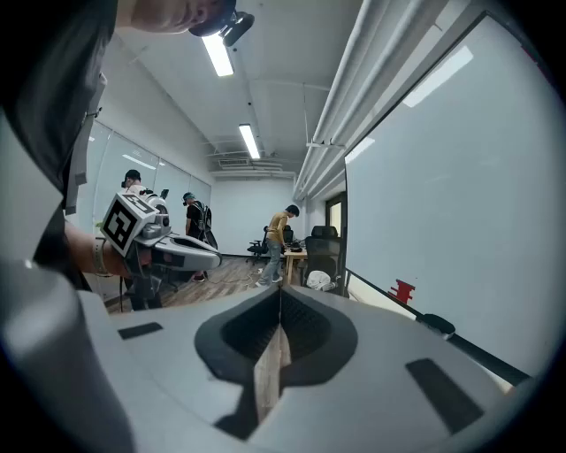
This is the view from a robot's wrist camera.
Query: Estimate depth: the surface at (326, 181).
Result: About 2.50 meters.
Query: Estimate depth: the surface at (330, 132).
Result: About 1.23 meters.
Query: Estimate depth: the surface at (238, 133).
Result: About 2.72 meters.
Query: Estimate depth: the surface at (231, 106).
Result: About 1.92 meters.
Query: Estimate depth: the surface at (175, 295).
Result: About 1.56 meters.
